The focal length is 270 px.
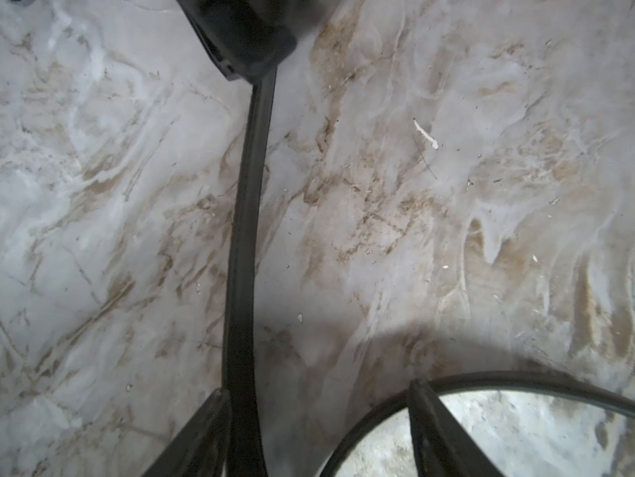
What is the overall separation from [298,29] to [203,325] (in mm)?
165

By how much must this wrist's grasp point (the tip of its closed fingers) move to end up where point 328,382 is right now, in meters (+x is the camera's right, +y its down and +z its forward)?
(0.008, 0.012, 0.036)

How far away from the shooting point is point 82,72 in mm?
172

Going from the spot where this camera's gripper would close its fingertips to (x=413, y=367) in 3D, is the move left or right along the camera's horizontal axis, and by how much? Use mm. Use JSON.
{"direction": "right", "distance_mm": 48}

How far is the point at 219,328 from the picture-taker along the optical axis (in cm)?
13.9

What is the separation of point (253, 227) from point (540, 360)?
149 millimetres

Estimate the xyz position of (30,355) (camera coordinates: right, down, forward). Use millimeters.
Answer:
(-170, 64, 150)

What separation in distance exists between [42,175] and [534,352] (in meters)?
0.290

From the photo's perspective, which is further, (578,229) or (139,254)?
(139,254)

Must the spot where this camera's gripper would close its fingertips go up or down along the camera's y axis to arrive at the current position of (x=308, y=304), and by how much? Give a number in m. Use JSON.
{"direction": "up", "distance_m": 0.022}

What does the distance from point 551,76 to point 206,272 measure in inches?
7.89

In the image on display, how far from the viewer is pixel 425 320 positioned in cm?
12.9

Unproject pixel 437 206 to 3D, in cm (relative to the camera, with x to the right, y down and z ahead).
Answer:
(6.0, -1.5, 13.6)

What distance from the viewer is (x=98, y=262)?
0.153 metres

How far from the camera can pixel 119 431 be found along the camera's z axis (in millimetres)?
138

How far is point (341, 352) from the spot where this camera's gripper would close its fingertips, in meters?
0.040

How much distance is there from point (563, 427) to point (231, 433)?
0.488ft

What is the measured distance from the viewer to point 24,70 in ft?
0.583

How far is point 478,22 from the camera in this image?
147 mm

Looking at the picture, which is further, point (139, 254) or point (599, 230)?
point (139, 254)

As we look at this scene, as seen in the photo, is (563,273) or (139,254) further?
(139,254)

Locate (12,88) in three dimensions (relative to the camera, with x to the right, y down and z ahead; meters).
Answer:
(-0.205, -0.095, 0.177)

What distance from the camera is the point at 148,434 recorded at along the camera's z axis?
0.442 feet

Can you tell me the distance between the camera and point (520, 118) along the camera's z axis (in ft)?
0.452

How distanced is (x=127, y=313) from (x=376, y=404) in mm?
142
